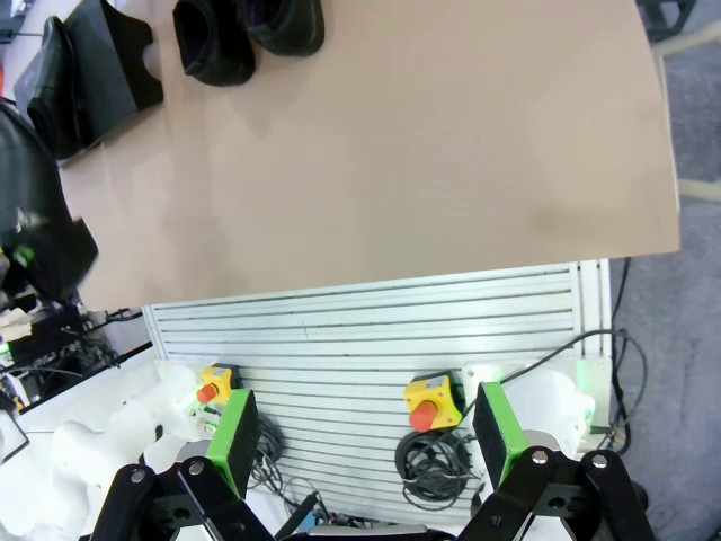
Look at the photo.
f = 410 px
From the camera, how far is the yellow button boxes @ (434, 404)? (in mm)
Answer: 616 mm or so.
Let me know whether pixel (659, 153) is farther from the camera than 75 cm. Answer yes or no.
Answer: no
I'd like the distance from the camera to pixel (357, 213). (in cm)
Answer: Somewhere near 49.6 cm.
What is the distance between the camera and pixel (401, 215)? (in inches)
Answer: It's about 18.6 in away.
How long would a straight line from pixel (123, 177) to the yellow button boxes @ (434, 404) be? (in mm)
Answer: Estimated: 692 mm.
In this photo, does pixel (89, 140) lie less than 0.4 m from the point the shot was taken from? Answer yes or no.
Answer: no
